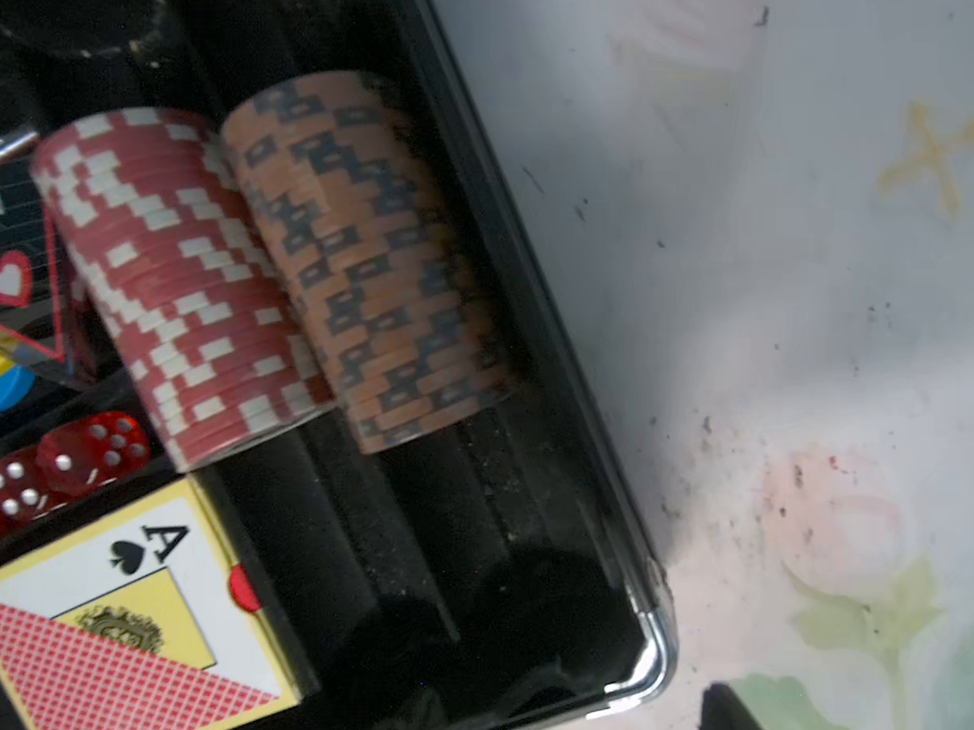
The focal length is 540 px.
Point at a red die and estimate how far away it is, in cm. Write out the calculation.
Position in the image: (92, 451)
Endpoints: (77, 420), (107, 482)
Apparent size = sqrt((107 - 77)**2 + (482 - 420)**2) = 69 px
True size ~ 1.9 cm
Distance = focal length * true size / apparent size = 540 * 1.9 / 69 = 14.9 cm
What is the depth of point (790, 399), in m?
0.148
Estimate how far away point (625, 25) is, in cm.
13.9
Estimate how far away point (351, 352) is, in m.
0.125
